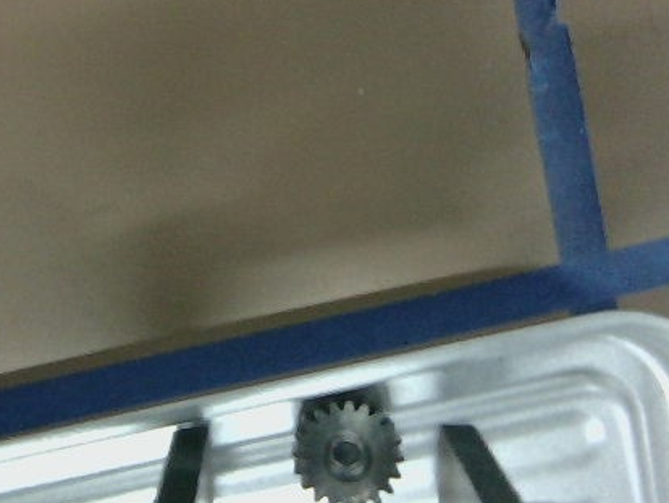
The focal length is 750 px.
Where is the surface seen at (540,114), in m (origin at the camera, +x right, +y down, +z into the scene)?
(0.041, -0.028, 0.154)

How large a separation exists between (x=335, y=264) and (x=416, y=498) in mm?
53

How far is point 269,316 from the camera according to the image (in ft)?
0.51

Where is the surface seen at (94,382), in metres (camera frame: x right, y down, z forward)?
(-0.050, 0.027, 0.156)

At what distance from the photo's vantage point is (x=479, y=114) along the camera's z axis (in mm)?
153

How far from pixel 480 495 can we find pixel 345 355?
1.59 inches

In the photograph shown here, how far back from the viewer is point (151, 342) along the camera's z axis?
155mm

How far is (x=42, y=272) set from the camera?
0.15 metres

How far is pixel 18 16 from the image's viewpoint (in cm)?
14.1

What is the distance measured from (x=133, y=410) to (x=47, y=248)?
38 mm

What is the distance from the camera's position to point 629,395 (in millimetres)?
164

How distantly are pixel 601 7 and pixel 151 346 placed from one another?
11.4 cm

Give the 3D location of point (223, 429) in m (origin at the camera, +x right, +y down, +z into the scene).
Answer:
(-0.023, 0.036, 0.156)

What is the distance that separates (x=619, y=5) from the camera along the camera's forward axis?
0.497 feet

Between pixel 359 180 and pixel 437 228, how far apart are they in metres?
0.02

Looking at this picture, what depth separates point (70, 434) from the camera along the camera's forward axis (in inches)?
5.84

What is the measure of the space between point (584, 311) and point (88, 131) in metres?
0.11

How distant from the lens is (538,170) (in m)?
0.16
